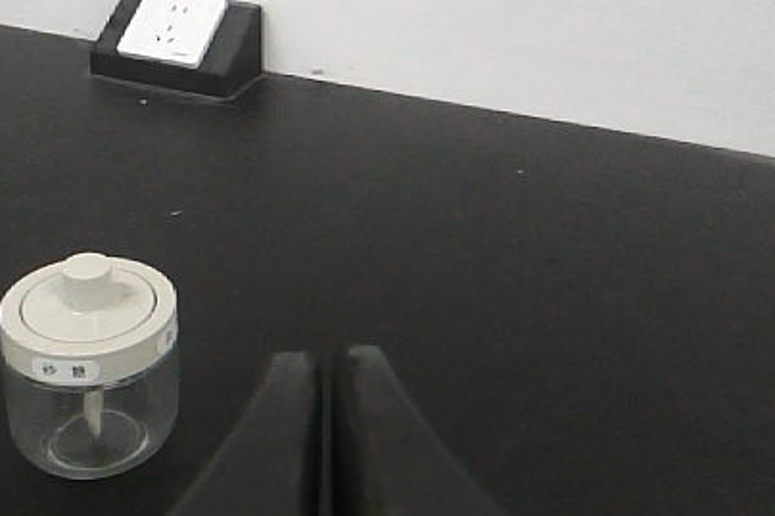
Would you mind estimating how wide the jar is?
7.8 centimetres.
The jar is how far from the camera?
42.9 centimetres.
